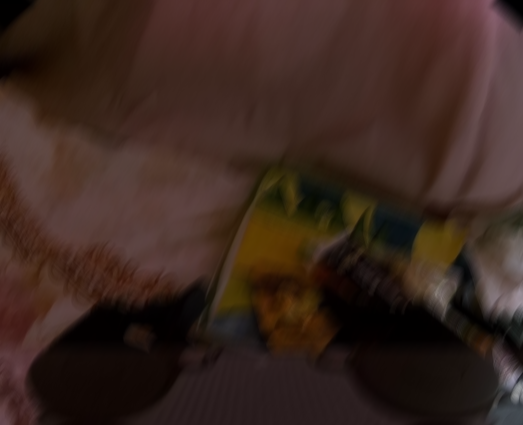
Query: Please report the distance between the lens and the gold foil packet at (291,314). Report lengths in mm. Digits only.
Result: 198
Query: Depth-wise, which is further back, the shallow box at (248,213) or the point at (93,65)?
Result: point at (93,65)
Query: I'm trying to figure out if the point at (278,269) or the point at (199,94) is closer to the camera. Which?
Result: point at (278,269)
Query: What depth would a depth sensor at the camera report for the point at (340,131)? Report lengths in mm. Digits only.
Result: 397
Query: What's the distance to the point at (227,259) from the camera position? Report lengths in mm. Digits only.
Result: 216
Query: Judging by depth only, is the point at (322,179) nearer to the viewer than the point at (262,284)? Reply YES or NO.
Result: NO.
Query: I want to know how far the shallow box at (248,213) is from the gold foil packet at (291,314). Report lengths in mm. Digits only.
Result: 125
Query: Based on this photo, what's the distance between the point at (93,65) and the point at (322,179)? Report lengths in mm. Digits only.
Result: 575
